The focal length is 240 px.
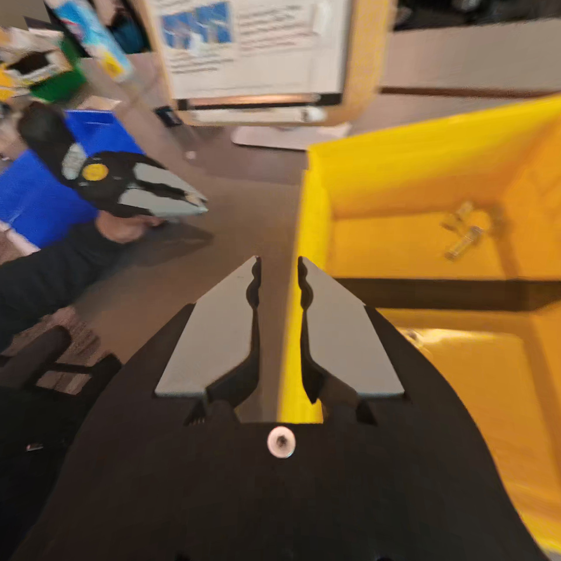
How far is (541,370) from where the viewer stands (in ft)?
0.648

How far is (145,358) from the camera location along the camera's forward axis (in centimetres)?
7.2

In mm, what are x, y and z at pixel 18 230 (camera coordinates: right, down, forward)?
(-439, -84, 395)

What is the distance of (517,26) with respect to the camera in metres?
0.368

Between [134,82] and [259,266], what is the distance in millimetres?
1028

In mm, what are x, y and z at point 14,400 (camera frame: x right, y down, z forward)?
(-406, 183, 359)

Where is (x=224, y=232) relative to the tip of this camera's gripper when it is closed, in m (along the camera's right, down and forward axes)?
(-0.089, -0.063, 0.224)

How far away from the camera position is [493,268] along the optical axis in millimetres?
240

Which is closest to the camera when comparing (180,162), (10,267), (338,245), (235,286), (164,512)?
(164,512)

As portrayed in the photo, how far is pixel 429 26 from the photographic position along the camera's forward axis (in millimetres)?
1190

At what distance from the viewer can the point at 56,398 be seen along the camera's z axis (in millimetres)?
424

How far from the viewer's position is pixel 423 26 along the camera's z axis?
1.209 meters

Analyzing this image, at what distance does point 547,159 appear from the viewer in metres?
0.202

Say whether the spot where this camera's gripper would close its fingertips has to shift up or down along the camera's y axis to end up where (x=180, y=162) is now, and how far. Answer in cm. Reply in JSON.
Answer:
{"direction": "up", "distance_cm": 23.6}

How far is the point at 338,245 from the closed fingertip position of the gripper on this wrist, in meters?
0.173

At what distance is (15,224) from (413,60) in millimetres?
730

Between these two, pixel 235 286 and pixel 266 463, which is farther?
pixel 235 286

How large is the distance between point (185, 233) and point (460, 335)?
40.1 centimetres

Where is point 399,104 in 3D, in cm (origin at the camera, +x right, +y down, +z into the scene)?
(19.1, -28.1, 37.7)

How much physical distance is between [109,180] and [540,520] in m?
0.510

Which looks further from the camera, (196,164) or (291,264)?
(196,164)

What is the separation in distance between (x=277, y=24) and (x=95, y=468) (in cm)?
39.9

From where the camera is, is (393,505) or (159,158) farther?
(159,158)

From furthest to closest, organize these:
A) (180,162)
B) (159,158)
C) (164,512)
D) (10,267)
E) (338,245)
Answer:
(159,158) → (180,162) → (10,267) → (338,245) → (164,512)

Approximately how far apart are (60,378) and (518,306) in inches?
77.05

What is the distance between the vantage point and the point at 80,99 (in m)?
0.869

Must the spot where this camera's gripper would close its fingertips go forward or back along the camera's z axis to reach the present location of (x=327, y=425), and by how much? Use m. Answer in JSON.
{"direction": "back", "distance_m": 0.100}
